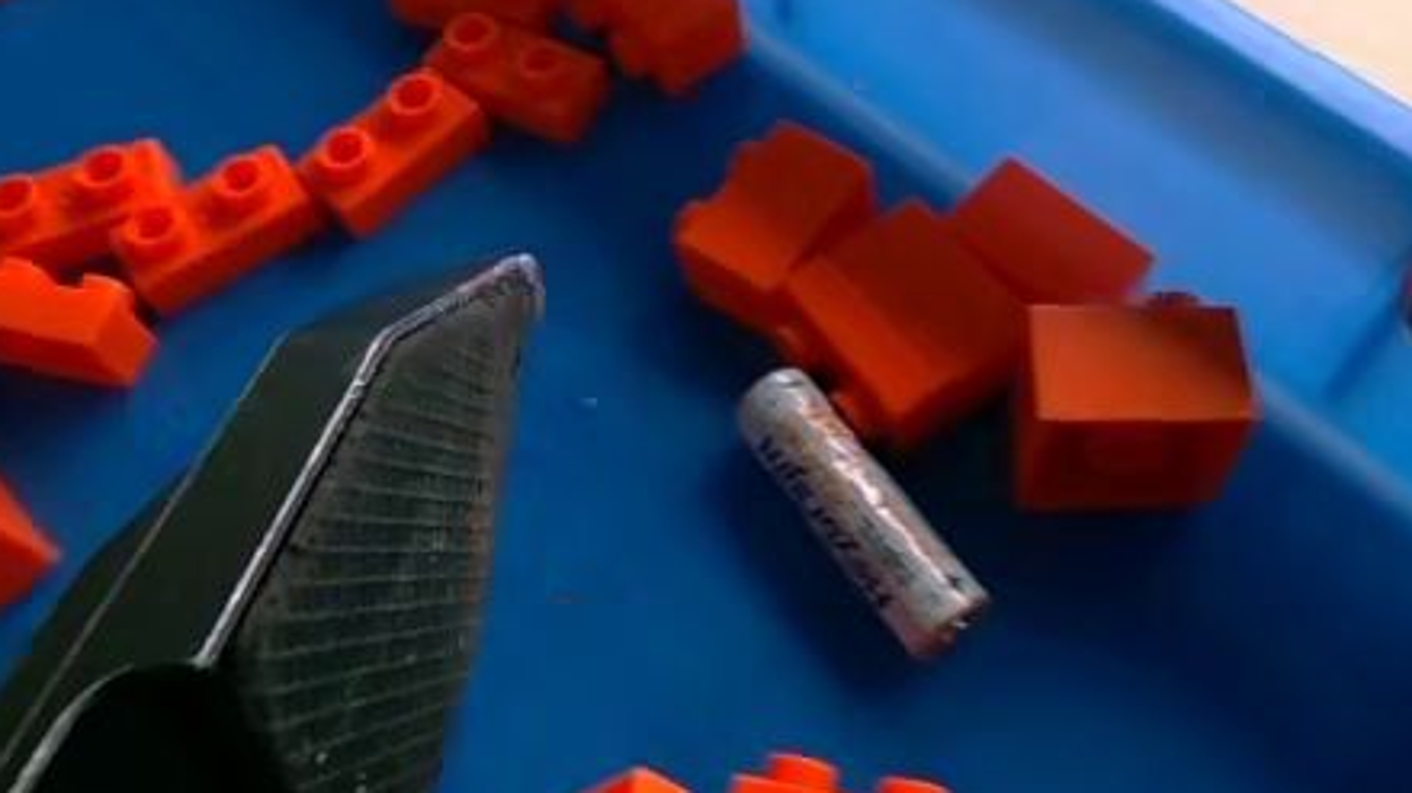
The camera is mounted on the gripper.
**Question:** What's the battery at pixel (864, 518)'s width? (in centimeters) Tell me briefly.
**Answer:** The physical width of the battery at pixel (864, 518) comes out to 1.3cm.

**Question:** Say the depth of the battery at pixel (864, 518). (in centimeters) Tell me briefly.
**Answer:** The estimated depth of the battery at pixel (864, 518) from the camera is 17.5cm.

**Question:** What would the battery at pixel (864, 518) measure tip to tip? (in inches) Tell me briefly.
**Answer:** A ruler laid along the battery at pixel (864, 518) would read about 1.8in.

